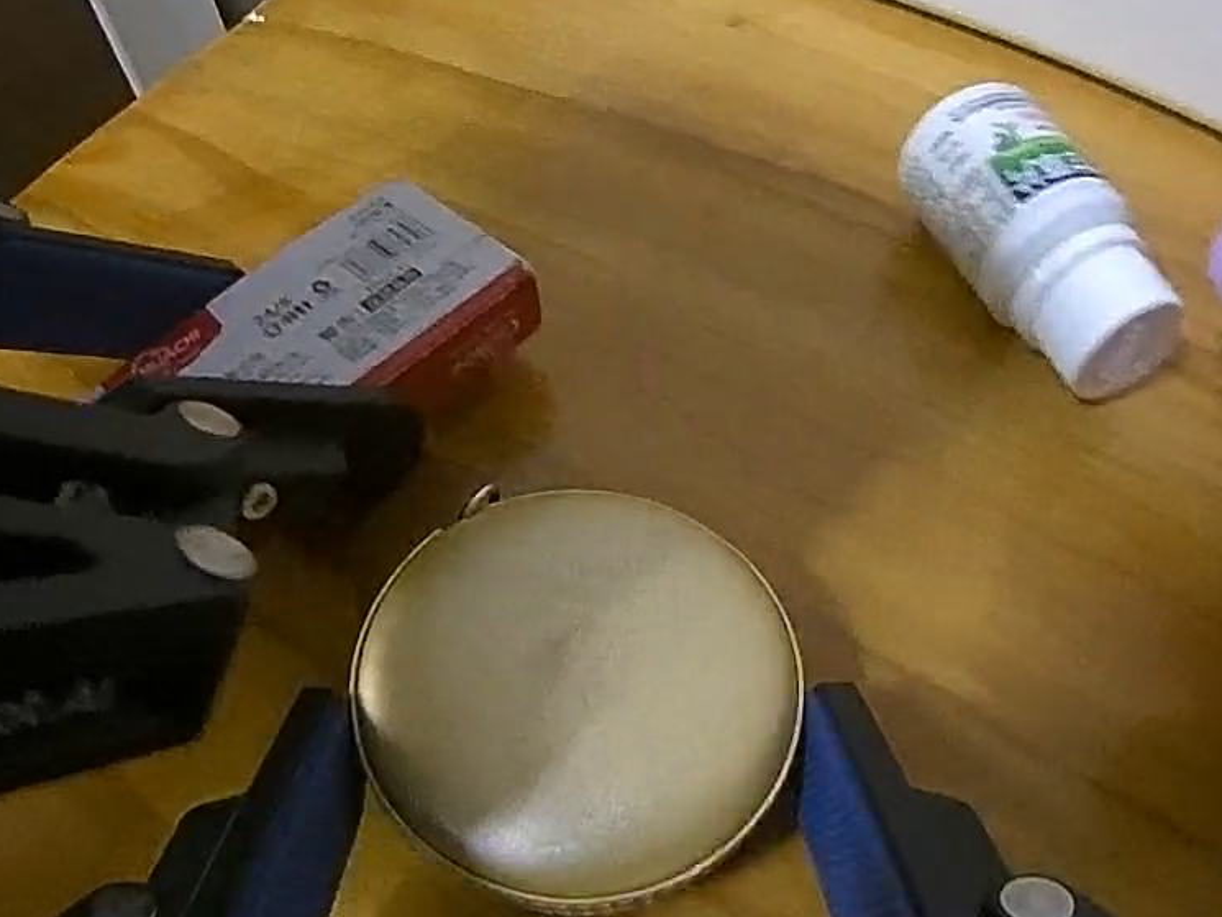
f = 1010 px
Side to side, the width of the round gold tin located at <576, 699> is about 56mm.
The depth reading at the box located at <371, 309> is 158mm.
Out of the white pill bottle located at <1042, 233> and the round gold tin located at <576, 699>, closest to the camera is the round gold tin.
